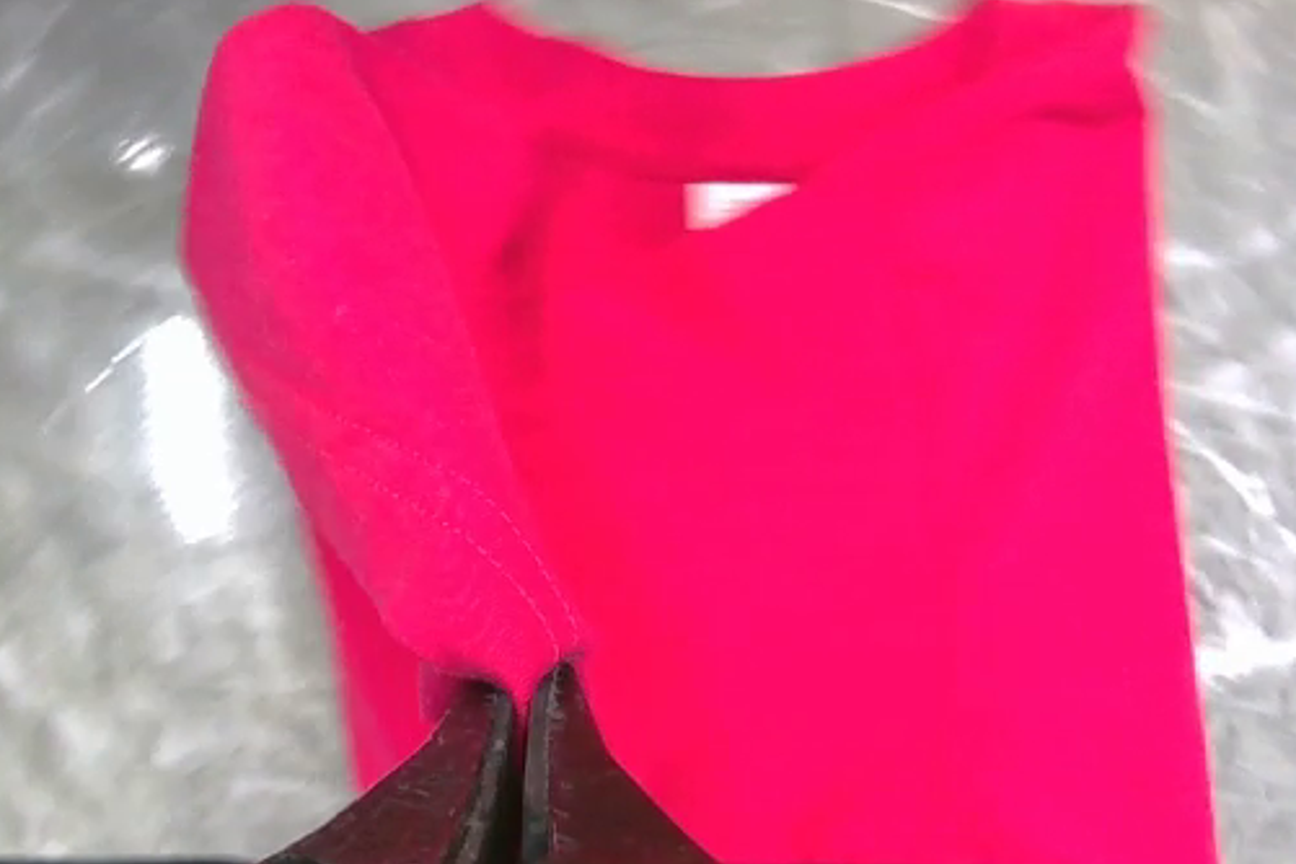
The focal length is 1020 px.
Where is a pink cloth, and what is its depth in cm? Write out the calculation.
Location: (816, 461)
Endpoints: (339, 639), (1177, 552)
Size in the image = √((1177 − 339)² + (639 − 552)²) = 843 px
Actual size ≈ 24.4 cm
Depth = focal length × actual size / size in the image = 1020 × 24.4 / 843 = 29.5 cm
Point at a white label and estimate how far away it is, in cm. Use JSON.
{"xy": [712, 200], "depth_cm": 28.7}
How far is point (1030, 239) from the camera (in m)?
0.290
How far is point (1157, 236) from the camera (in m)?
0.301
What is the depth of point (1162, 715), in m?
0.298
